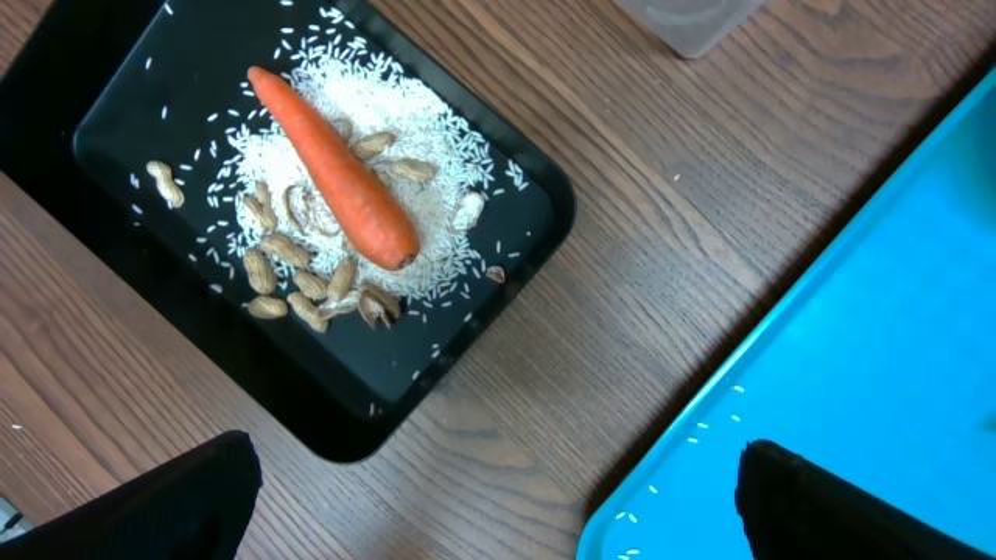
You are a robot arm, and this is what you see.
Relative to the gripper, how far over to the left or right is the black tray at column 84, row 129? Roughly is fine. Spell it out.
Left two hundred thirty-nine millimetres
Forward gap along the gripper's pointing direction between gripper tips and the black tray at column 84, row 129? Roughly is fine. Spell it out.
Two hundred twenty-six millimetres
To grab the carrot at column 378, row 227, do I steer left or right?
Left
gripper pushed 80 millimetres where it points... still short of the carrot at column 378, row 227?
Yes
